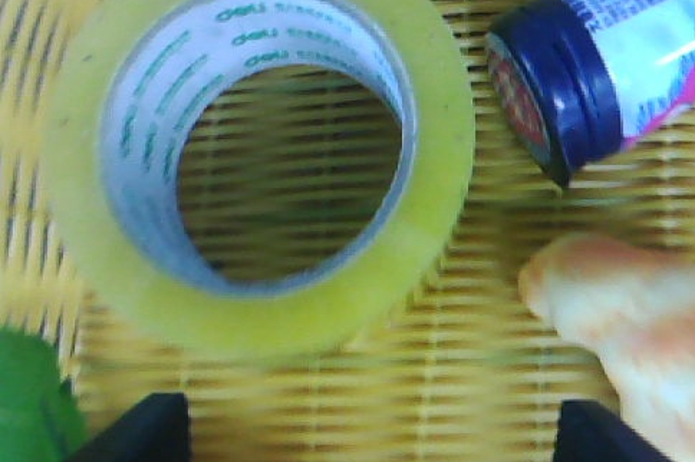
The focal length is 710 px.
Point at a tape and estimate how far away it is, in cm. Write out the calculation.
Location: (201, 19)
Edges: (43, 152), (473, 152)
Apparent size = 473 - 43 = 430 px
Physical size ≈ 11.3 cm
Depth = focal length · physical size / apparent size = 710 · 11.3 / 430 = 18.7 cm
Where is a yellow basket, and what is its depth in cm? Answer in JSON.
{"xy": [402, 442], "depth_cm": 21.5}
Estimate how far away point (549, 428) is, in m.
0.21
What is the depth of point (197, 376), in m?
0.22
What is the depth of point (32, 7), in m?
0.21
